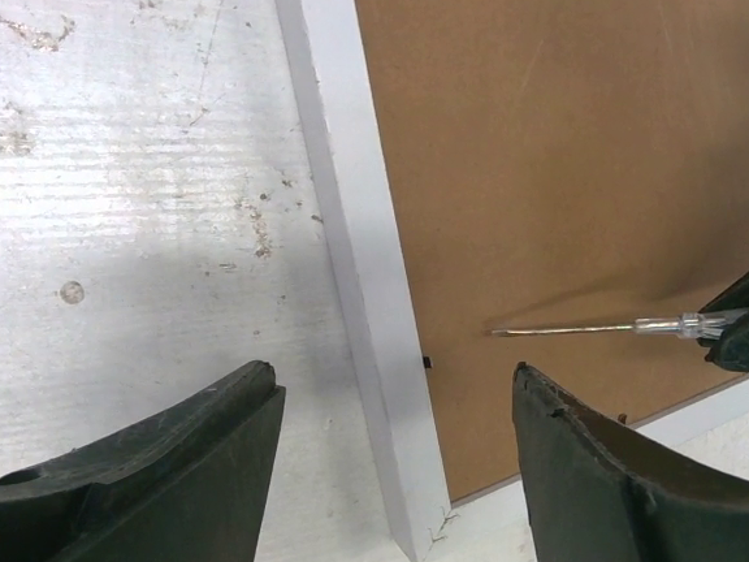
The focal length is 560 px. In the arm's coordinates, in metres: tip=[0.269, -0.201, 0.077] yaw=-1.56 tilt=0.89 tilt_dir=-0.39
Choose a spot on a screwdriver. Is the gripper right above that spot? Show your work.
Screwdriver: at (692, 325)
Where the gripper would land: (321, 341)
Offset right in the image: about 0.113 m
Offset up in the image: about 0.008 m
Image right, in the arm's axes = (cos(yaw), sin(yaw)) = (cos(-1.56), sin(-1.56)) = (0.011, -1.000)
Image up, in the arm's axes = (-sin(yaw), cos(yaw)) = (1.000, 0.011)
Move = offset right * image right + offset up * image up = 0.113 * (0.011, -1.000) + 0.008 * (1.000, 0.011) = (0.009, -0.113) m
Goal = tip + move = (0.269, -0.201) + (0.009, -0.113) = (0.278, -0.314) m
Distance to move = sqrt(0.009^2 + (-0.113)^2) = 0.113 m
Lined up (within 0.02 m)? 0.113 >= 0.02, so no
